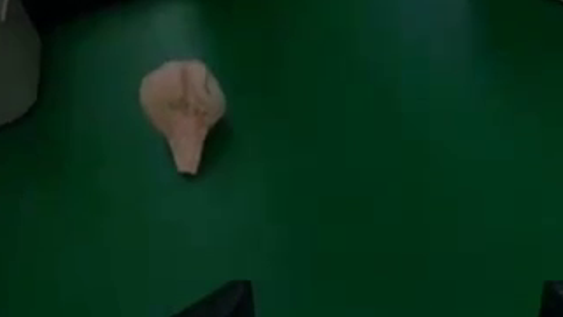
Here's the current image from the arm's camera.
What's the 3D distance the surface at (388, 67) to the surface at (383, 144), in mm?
approximately 68 mm
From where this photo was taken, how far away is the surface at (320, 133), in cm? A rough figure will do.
approximately 32 cm
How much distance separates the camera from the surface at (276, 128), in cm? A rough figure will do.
approximately 34 cm
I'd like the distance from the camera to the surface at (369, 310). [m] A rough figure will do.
approximately 0.23 m
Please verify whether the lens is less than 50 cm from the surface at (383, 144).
yes
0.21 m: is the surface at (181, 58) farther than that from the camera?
yes
